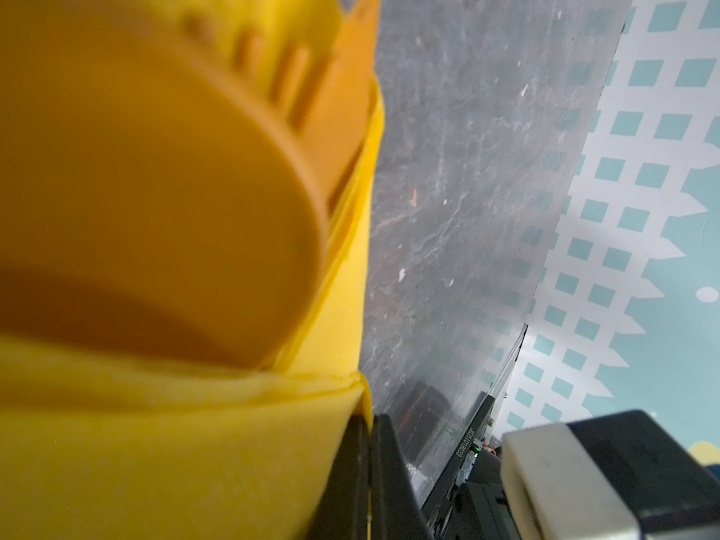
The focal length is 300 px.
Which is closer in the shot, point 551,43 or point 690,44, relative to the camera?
point 551,43

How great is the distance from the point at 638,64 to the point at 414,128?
538mm

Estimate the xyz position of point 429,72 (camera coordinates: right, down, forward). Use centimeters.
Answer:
(1.9, -5.0, 7.9)

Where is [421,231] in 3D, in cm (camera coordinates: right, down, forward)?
(2.2, -1.3, 10.5)

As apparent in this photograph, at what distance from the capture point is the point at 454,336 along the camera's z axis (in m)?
0.182

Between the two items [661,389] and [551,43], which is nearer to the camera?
[551,43]

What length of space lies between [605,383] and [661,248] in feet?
0.743

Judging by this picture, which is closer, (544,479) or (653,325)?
(544,479)

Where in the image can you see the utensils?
(141, 187)

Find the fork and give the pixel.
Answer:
(286, 84)

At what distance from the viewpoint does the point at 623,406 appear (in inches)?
19.54

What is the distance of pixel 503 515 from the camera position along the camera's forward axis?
0.143 meters

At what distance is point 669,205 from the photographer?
408mm

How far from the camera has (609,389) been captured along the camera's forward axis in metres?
0.504

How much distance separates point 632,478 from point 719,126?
52.9 cm

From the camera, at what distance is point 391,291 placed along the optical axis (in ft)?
0.334

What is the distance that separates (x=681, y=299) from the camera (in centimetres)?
42.1

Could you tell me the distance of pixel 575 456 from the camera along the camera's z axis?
0.086 metres

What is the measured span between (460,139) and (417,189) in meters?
0.029
